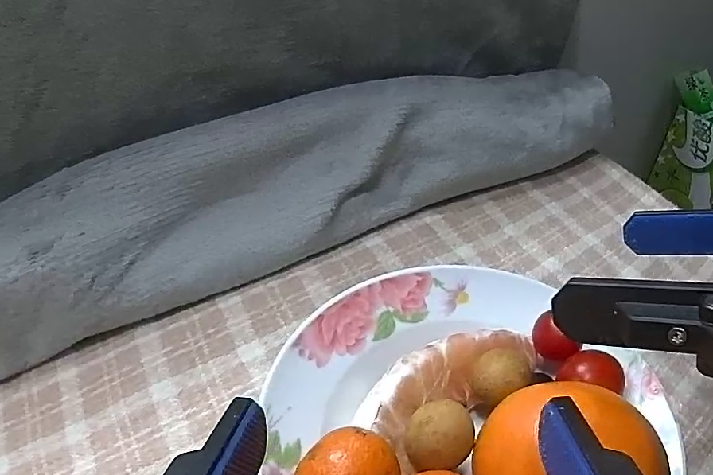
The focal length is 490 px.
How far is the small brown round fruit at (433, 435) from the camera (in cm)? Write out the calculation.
Actual size: about 2.5 cm
Edge pixels: (405, 437), (474, 433)
Apparent size = sqrt((474 - 405)^2 + (437 - 433)^2) = 69 px
Distance = focal length * actual size / apparent size = 490 * 2.5 / 69 = 17.8 cm
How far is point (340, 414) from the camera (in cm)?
19.7
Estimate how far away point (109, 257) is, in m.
0.207
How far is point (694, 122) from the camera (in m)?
0.600
